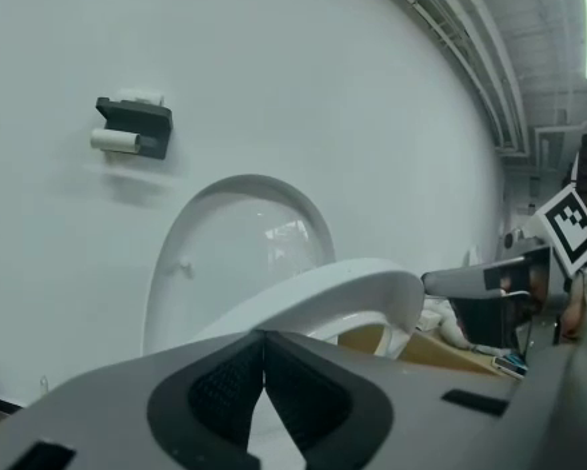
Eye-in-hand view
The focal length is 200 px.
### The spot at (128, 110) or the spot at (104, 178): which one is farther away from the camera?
the spot at (104, 178)

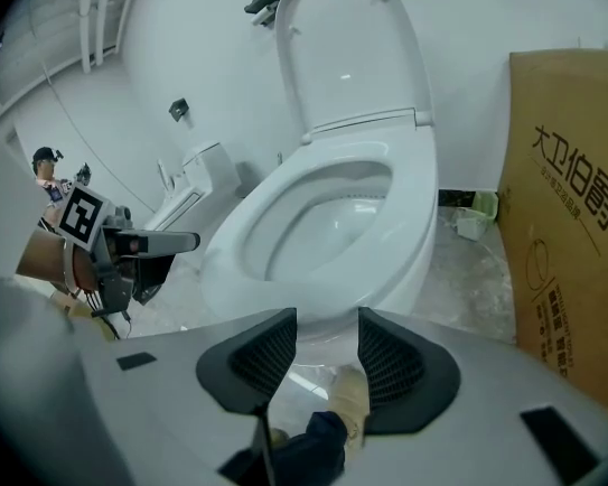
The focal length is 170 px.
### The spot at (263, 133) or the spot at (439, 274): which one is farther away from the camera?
the spot at (263, 133)

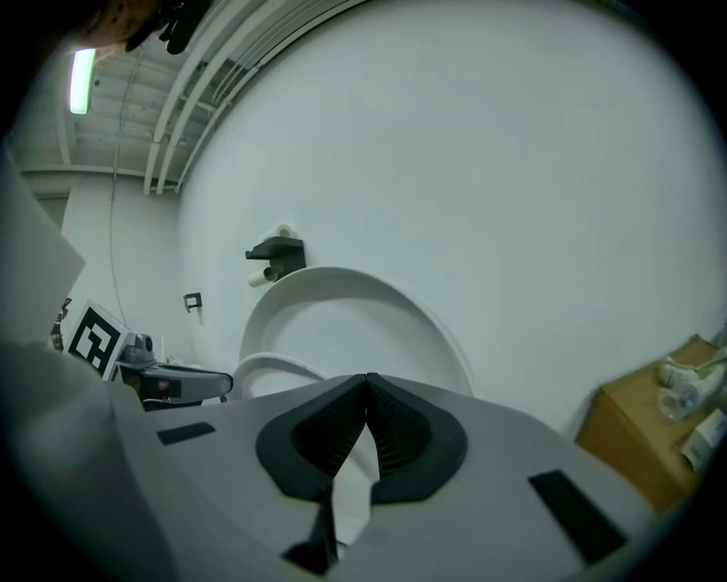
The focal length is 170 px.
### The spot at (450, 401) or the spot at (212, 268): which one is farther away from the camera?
the spot at (212, 268)

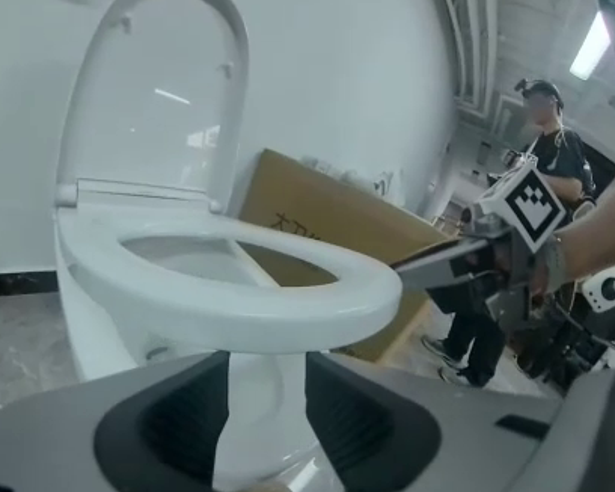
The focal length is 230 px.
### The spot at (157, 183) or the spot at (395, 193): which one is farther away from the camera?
the spot at (395, 193)

